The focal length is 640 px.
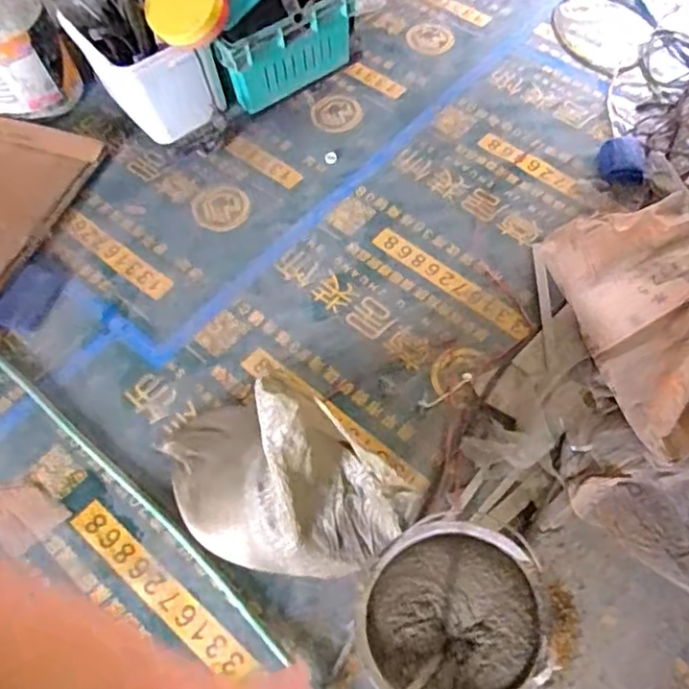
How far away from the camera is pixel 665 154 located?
1.79 meters

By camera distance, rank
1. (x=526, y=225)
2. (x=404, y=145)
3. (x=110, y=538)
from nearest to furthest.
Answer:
(x=110, y=538)
(x=526, y=225)
(x=404, y=145)

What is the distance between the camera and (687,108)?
1851mm

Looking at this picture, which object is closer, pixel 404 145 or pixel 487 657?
pixel 487 657

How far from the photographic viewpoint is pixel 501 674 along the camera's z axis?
3.354 ft

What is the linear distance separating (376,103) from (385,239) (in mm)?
573

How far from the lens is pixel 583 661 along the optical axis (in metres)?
1.22

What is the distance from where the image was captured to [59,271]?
1.71m

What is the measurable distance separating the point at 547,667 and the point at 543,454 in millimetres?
481

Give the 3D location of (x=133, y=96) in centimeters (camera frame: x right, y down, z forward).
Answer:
(-51.5, -62.2, 165.7)

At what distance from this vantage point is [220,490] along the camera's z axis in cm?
131.1

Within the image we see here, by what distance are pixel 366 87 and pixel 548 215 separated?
776 millimetres

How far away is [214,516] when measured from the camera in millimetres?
1290

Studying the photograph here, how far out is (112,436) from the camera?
5.052 feet

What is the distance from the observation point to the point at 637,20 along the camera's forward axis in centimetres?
215.6

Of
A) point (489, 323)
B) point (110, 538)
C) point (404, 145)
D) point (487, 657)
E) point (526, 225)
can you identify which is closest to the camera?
point (487, 657)

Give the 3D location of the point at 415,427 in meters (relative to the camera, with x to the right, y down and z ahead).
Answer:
(0.174, 0.193, 1.487)

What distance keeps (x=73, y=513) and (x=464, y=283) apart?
1.06 meters

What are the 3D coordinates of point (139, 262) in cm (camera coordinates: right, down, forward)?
(-52.9, -21.9, 175.9)

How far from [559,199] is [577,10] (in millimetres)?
945

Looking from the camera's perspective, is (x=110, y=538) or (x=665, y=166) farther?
(x=665, y=166)

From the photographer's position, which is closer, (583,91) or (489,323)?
(489,323)

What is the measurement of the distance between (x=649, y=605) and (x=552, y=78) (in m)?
1.65
